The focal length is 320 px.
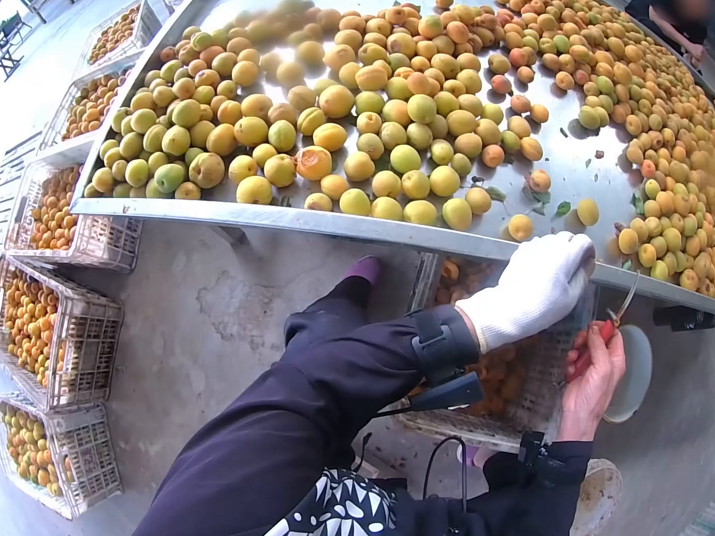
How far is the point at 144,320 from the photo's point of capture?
780 millimetres

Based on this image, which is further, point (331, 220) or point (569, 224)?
point (569, 224)

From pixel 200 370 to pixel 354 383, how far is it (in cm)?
68.4

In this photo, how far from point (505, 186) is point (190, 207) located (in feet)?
1.417

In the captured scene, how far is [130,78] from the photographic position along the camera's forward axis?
416 mm

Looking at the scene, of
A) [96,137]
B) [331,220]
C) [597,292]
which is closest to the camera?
[331,220]

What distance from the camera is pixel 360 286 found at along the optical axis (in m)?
0.578

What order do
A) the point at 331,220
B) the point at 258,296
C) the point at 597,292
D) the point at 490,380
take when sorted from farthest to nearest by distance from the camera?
the point at 258,296 → the point at 490,380 → the point at 597,292 → the point at 331,220

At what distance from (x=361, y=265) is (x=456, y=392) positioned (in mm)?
529

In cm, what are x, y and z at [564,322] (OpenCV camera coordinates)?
(45.4, 11.1, 58.2)

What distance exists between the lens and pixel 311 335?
1.090 feet

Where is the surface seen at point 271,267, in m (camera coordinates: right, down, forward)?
(-0.223, -0.002, 0.808)

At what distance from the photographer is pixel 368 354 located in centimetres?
26.7

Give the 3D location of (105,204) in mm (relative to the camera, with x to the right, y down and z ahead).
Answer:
(-379, -103, 366)

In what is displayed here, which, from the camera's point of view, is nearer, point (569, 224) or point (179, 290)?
point (569, 224)

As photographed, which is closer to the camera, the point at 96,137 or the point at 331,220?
the point at 331,220

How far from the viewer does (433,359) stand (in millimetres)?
266

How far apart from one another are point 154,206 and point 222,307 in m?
0.469

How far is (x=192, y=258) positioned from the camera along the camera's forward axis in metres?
0.810

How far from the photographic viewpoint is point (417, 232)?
348 mm

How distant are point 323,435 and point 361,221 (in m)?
0.224

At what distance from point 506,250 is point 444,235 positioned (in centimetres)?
8.0

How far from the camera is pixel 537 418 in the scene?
1.795 feet
